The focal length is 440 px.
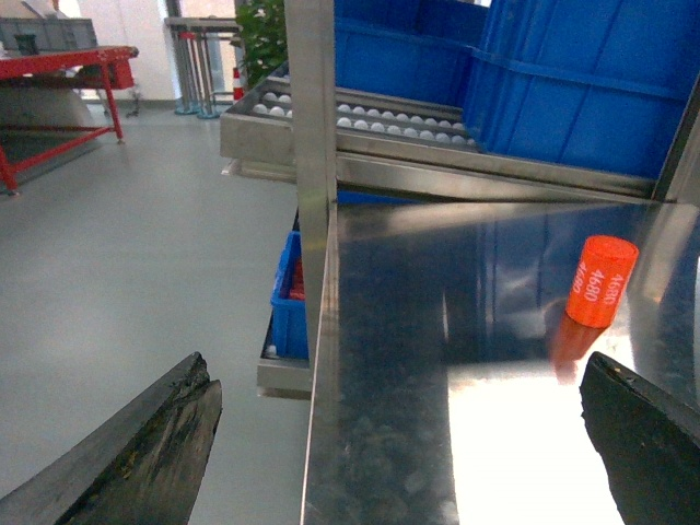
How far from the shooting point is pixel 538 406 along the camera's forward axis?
358mm

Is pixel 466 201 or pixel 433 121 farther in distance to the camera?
pixel 433 121

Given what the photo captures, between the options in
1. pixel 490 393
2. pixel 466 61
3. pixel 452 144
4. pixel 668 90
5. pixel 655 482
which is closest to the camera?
pixel 655 482

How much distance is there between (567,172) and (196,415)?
2.680ft

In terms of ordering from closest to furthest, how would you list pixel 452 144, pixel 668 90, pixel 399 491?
pixel 399 491, pixel 668 90, pixel 452 144

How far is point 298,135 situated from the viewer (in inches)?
26.69

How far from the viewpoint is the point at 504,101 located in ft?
2.541

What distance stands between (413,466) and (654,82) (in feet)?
2.553

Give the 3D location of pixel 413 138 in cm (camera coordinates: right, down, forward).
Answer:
(12.3, -29.2, 95.4)

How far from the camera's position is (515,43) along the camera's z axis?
2.419 ft

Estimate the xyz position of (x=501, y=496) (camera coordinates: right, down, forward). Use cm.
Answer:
(9.6, 14.8, 29.0)

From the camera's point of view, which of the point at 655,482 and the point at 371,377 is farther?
the point at 371,377

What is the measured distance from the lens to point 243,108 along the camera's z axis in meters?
0.831

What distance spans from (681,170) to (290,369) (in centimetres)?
86.9

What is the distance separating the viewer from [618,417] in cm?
8.8

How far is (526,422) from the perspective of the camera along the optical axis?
1.127 ft

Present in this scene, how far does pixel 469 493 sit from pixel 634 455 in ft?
0.774

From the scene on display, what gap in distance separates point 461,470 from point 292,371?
2.583 ft

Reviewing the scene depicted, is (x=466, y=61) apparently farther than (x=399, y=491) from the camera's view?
Yes

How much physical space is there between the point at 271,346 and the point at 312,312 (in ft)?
0.906

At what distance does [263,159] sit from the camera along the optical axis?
74.6 cm

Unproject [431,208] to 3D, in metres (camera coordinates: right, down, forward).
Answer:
(0.122, -0.106, 0.726)

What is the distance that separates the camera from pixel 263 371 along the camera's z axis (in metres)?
1.048
